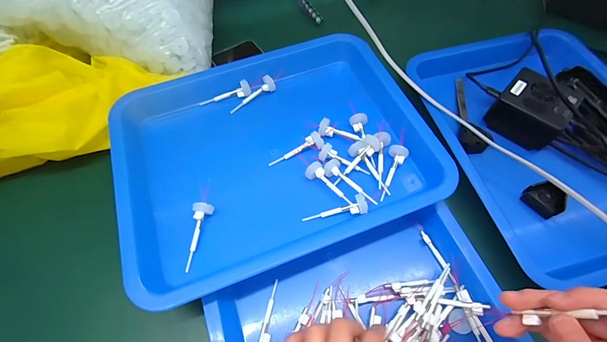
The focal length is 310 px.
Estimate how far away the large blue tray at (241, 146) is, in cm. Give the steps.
Opposite edges: (123, 287), (451, 157)
Physical size ≈ 41.3 cm
Size in the image = √((451 − 123)² + (287 − 157)²) = 353 px
Distance = focal length × physical size / size in the image = 310 × 41.3 / 353 = 36.3 cm
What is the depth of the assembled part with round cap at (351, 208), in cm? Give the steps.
Opposite edges: (302, 219), (367, 211)
Physical size ≈ 6.7 cm
Size in the image = √((367 − 302)² + (219 − 211)²) = 65 px
Distance = focal length × physical size / size in the image = 310 × 6.7 / 65 = 32.0 cm
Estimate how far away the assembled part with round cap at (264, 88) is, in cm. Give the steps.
Opposite edges: (269, 75), (232, 114)
Physical size ≈ 6.9 cm
Size in the image = √((269 − 232)² + (114 − 75)²) = 54 px
Distance = focal length × physical size / size in the image = 310 × 6.9 / 54 = 39.6 cm
